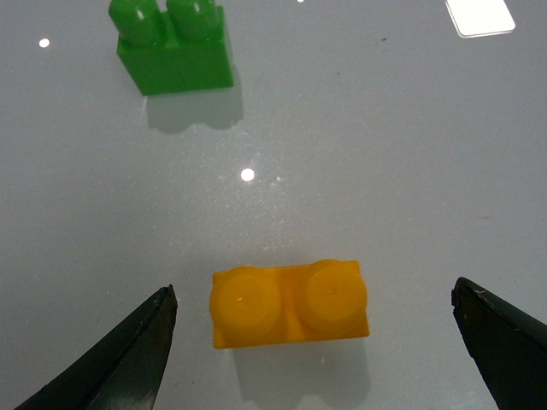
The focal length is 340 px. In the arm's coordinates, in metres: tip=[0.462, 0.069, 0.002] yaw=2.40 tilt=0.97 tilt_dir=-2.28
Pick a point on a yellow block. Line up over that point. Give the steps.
Yellow block: at (291, 304)
Where the gripper would land: (298, 302)
Error right in the image: about -0.002 m
Error up in the image: about -0.001 m
Image right, in the arm's axes = (cos(yaw), sin(yaw)) = (cos(2.40), sin(2.40)) = (-0.737, 0.675)
Image up, in the arm's axes = (-sin(yaw), cos(yaw)) = (-0.675, -0.737)
Move = error right * image right + error up * image up = -0.002 * (-0.737, 0.675) + (-0.001) * (-0.675, -0.737) = (0.002, -0.001) m
Goal = tip + move = (0.462, 0.069) + (0.002, -0.001) = (0.464, 0.068) m
Distance to move = sqrt(0.002^2 + (-0.001)^2) = 0.002 m
Lined up before the move (within 0.02 m)? 0.002 < 0.02, so yes
